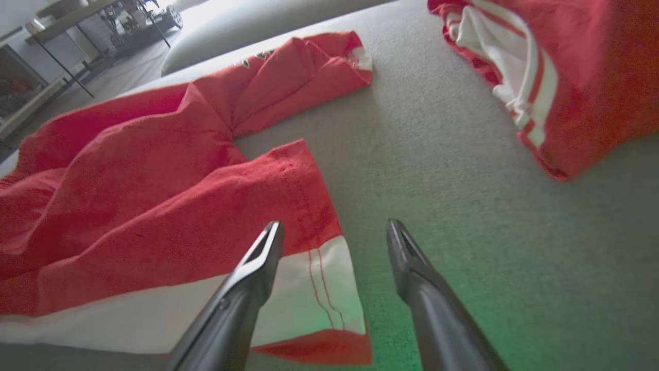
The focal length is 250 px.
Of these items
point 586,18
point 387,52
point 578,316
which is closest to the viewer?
point 578,316

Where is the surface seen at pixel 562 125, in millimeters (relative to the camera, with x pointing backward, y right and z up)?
(-112, 104, 27)

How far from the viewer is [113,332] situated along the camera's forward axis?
115 millimetres

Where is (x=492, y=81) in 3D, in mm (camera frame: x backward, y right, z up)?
(-163, 105, 68)

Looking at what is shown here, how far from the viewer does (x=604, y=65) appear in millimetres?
114

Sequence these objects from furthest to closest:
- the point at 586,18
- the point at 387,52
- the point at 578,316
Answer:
1. the point at 387,52
2. the point at 586,18
3. the point at 578,316

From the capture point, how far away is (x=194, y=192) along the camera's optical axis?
0.397 feet

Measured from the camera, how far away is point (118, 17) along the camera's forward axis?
7.374ft

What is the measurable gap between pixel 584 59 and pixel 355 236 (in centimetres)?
14.5

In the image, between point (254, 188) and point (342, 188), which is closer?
point (254, 188)

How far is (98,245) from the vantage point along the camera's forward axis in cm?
11.7

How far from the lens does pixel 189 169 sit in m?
0.158

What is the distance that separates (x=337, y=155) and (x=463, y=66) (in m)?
0.120

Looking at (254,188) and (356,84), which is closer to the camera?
(254,188)

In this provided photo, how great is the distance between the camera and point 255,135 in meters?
0.197

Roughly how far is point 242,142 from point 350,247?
120 millimetres

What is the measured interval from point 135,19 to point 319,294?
318.7cm

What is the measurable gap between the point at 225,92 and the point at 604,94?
21.9 cm

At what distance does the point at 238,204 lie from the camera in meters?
0.119

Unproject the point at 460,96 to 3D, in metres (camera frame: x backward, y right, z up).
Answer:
(-0.170, 0.086, 0.060)

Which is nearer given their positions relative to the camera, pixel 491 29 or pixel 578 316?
pixel 578 316

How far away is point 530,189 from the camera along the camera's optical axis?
12.4cm

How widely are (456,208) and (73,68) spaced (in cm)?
304.7
